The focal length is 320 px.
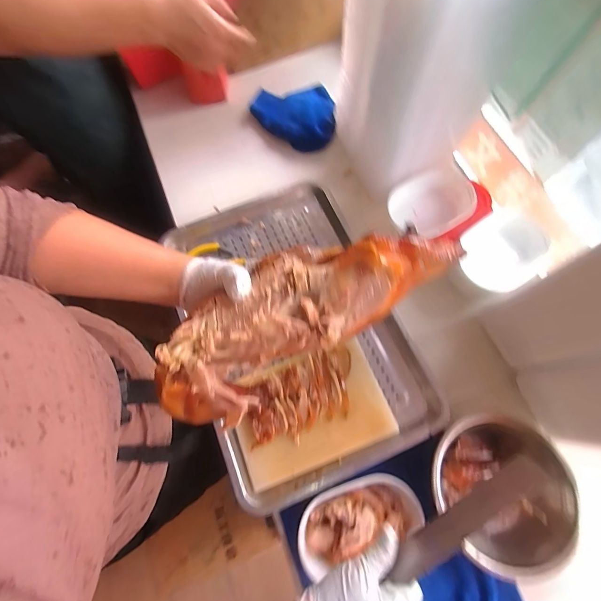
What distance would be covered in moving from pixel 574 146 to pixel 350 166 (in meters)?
0.358

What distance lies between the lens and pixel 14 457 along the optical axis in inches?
6.90

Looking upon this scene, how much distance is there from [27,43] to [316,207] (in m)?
0.489

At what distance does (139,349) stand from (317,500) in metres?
0.336

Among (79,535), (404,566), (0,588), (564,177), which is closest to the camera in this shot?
(0,588)

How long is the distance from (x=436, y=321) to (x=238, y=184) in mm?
512

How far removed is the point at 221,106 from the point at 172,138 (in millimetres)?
144

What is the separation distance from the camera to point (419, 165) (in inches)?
22.70

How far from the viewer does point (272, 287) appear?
0.273 meters

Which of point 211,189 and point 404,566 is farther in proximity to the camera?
point 211,189

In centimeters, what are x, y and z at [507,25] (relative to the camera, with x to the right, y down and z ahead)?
(25.6, -34.4, 39.7)

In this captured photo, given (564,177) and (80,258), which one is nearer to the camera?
(80,258)

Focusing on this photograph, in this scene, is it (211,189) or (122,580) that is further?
(122,580)

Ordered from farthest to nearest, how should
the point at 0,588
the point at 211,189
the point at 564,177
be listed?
1. the point at 211,189
2. the point at 564,177
3. the point at 0,588

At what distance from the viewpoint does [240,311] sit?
27.6 centimetres

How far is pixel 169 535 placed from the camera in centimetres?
110.5

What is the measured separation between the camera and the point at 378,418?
1.571 feet

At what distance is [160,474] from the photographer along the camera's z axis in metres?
0.398

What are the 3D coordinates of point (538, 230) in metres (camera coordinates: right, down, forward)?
(0.409, -0.122, 0.557)

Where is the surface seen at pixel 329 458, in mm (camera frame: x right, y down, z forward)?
(42, 232, 469)

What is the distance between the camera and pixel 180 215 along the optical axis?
0.715m

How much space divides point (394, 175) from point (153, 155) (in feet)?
1.777

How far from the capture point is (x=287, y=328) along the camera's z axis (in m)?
0.266
